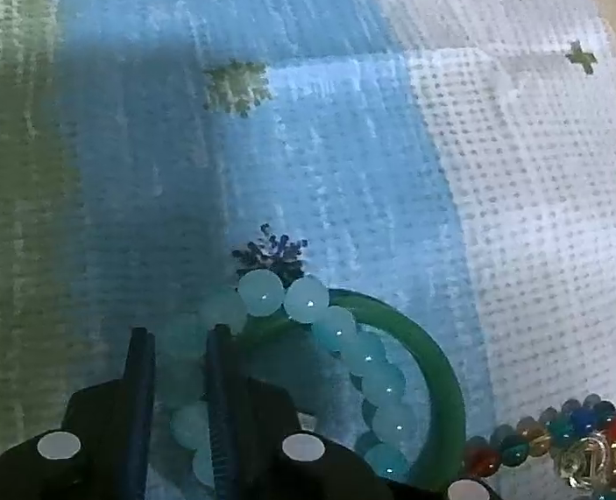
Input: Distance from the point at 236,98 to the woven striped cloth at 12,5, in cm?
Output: Roughly 9.3 cm.
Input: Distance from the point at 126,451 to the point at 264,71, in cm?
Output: Roughly 12.7 cm.
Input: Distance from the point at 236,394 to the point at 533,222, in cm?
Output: Roughly 11.7 cm.
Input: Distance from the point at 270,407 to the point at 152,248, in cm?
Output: Roughly 6.9 cm.
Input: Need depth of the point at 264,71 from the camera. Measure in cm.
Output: Approximately 16.6 cm.
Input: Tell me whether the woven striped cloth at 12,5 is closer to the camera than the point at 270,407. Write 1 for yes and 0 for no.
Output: 0
